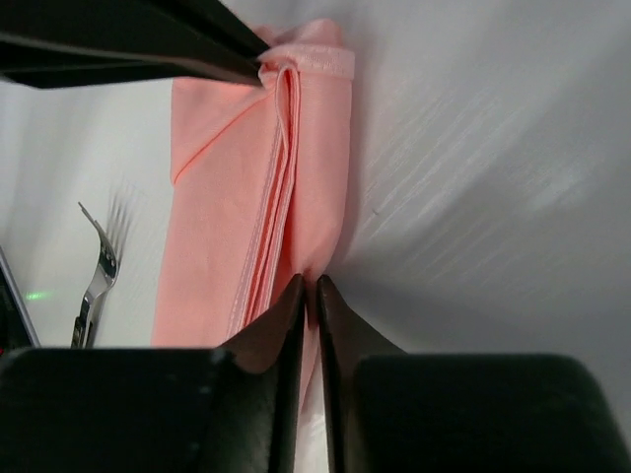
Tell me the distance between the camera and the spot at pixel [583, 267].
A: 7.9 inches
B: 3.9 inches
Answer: B
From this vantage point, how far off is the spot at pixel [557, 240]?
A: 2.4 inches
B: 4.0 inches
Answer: B
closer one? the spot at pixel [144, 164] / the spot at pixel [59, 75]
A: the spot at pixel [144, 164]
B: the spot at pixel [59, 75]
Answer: B
